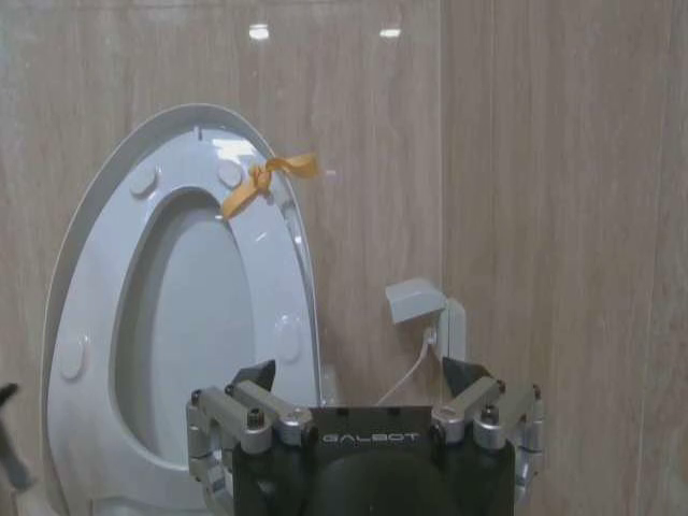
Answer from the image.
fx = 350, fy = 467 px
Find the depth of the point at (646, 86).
0.272 m
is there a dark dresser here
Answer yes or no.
No
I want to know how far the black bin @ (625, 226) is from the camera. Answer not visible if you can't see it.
not visible
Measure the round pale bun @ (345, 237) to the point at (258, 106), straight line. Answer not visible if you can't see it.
not visible
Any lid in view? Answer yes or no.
Yes
